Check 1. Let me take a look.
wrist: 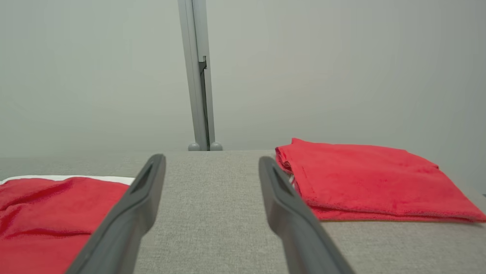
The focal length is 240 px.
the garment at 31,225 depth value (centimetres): 20.1
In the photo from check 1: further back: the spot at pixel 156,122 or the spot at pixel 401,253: spot at pixel 156,122
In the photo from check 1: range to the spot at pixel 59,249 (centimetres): 18.8
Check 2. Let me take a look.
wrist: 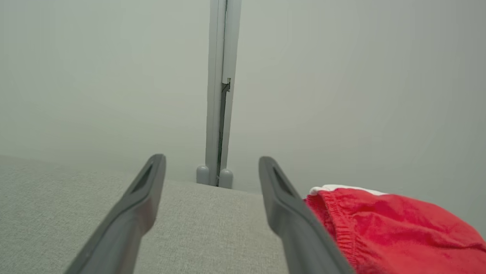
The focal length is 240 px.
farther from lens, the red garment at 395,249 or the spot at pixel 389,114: spot at pixel 389,114
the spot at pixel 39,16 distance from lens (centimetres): 57.6
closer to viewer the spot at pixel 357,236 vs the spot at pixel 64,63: spot at pixel 357,236
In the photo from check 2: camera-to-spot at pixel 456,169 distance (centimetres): 61.6
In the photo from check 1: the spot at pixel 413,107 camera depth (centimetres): 69.4
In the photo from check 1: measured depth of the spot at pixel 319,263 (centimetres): 6.2
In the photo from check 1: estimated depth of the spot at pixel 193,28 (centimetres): 61.0
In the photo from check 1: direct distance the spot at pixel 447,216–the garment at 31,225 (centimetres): 43.6
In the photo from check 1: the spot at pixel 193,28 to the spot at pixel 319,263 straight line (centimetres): 64.7
